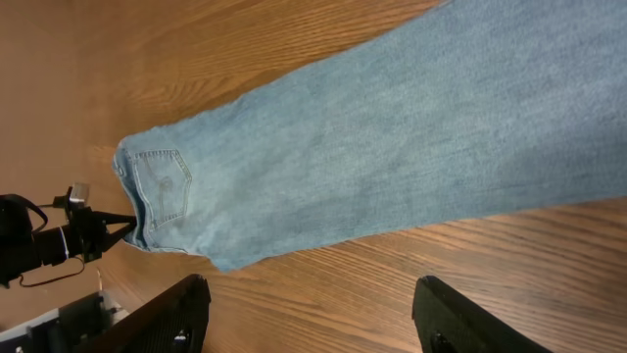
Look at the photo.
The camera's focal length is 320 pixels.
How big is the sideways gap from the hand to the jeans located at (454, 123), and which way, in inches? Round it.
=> 5 inches right
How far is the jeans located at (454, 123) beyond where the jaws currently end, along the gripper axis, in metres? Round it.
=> 0.19 metres
